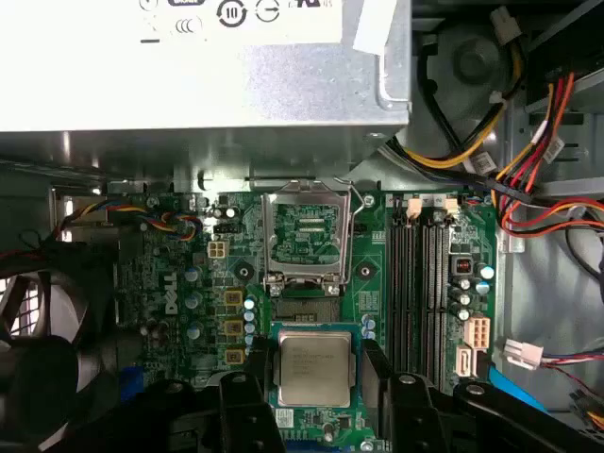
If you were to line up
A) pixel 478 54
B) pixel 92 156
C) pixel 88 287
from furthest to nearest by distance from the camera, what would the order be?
pixel 478 54 → pixel 88 287 → pixel 92 156

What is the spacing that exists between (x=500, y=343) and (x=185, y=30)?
0.25 meters

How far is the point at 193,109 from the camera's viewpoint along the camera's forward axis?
0.09 m

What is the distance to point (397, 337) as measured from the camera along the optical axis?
0.23 meters

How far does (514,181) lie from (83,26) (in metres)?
0.19

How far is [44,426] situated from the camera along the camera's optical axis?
0.14m

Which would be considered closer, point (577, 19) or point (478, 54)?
point (577, 19)

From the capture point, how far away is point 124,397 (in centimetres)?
22.1

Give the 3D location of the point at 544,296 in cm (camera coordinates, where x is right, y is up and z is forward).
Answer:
(16.3, -4.2, 24.7)

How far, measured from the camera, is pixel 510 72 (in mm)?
224

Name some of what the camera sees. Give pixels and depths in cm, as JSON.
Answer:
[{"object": "silver power supply", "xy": [190, 58], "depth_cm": 8.6}, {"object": "cpu", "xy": [313, 368], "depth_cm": 15.8}, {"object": "metal-framed socket", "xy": [307, 236], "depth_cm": 22.9}, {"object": "green motherboard", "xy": [190, 302], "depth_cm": 22.6}, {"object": "black fan", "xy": [38, 340], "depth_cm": 13.7}]

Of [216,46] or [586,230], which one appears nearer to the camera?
[216,46]

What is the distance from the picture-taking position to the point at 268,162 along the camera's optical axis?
15.9 cm

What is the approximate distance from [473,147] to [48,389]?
205 millimetres

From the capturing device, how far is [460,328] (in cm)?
23.0

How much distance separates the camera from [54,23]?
3.38 inches

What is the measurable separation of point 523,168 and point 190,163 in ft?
0.53

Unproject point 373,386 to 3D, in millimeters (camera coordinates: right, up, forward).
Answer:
(25, -52, 126)
